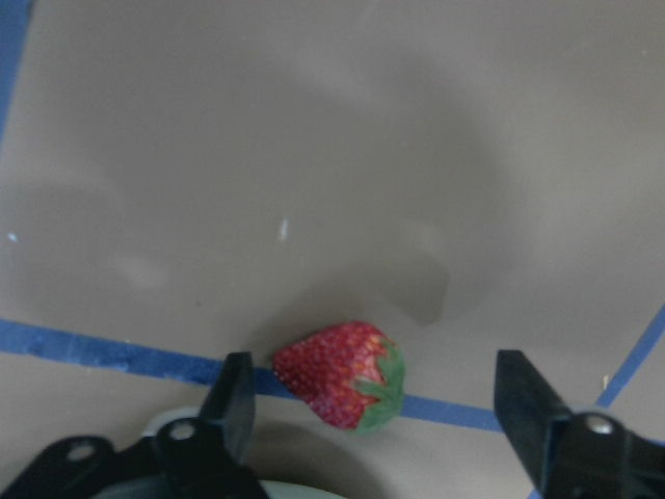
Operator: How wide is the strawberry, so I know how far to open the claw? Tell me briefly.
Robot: Best guess: 3.0 cm.
